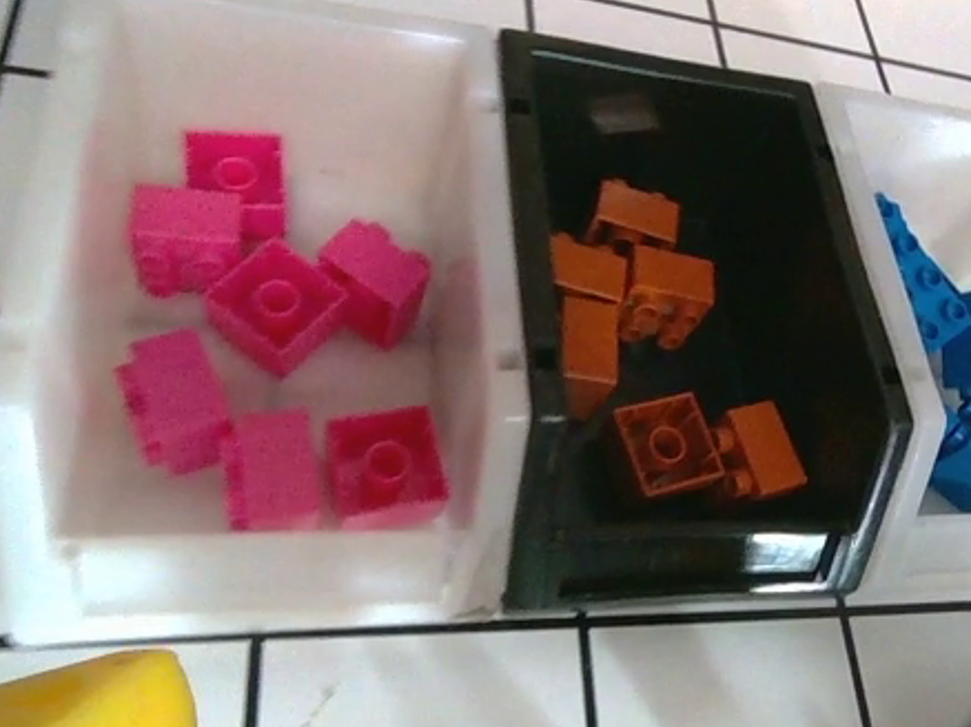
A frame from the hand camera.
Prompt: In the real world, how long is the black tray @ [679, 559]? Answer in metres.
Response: About 0.182 metres

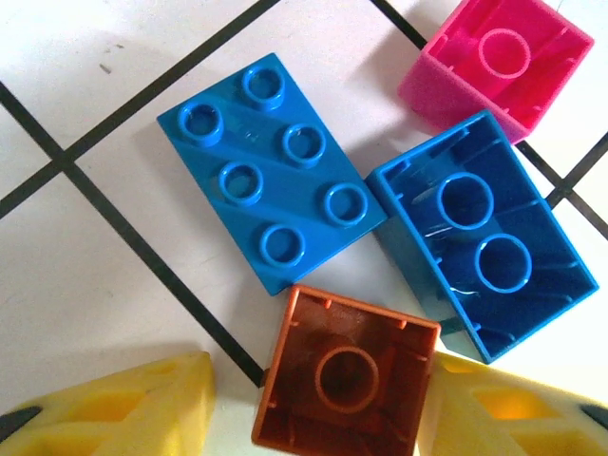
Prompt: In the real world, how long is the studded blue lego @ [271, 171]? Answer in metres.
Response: About 0.047 metres

